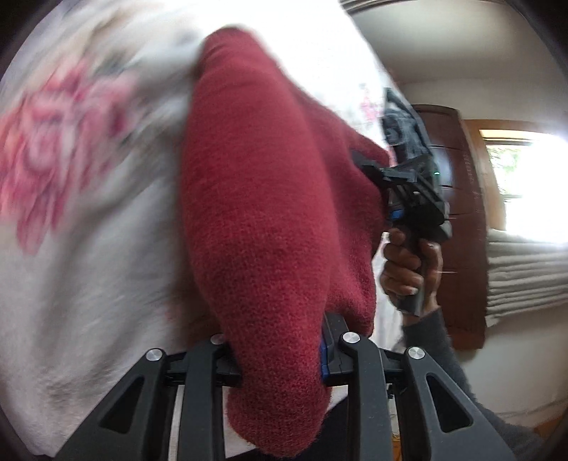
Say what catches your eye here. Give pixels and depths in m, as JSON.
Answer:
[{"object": "dark red knitted garment", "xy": [262, 199], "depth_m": 0.082}]

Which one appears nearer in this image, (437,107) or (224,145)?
(224,145)

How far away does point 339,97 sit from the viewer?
1.426 feet

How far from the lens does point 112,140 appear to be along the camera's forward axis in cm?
9.2

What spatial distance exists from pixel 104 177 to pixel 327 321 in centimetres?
14.3

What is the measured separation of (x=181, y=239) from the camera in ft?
0.441

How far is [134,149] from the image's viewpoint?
10.5 centimetres

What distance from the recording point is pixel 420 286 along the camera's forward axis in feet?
0.747

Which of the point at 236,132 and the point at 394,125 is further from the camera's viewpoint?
the point at 394,125

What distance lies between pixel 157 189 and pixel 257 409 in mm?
133

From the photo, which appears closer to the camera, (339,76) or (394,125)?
(339,76)

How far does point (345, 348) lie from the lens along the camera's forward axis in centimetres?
7.1

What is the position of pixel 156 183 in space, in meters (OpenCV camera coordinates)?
(-0.083, -0.037, 0.120)

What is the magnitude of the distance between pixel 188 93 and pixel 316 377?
191mm

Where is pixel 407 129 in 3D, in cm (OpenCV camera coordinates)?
(51.4, -46.7, 71.9)

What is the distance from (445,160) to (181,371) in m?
1.641

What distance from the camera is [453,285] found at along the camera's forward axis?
0.954 m

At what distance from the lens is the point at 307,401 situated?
0.198 ft
